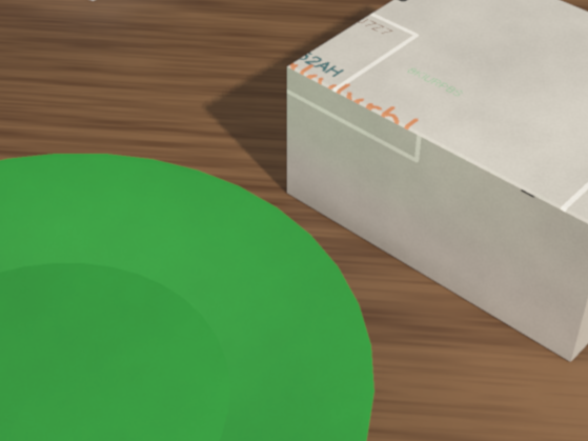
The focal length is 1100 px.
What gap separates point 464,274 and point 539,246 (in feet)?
0.130

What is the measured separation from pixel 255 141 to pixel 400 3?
85 millimetres

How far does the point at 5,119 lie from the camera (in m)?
0.476

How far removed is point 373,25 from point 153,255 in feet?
0.394

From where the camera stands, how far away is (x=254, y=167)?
17.83 inches

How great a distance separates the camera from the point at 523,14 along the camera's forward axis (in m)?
0.425

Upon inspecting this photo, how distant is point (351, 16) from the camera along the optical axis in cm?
53.9

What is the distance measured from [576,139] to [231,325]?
0.133 metres

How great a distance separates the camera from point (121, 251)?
0.407 meters

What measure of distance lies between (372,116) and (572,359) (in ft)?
0.354

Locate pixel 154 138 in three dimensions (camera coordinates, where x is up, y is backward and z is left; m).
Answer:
(0.035, -0.467, 0.059)

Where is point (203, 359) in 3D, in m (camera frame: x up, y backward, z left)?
(-0.047, -0.372, 0.031)

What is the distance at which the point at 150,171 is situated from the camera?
0.424 meters

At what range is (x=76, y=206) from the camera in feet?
1.367

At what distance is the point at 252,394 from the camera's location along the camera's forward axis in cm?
35.7

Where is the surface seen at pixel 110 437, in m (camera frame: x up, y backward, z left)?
(-0.068, -0.348, 0.058)

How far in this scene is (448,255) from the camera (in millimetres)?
391
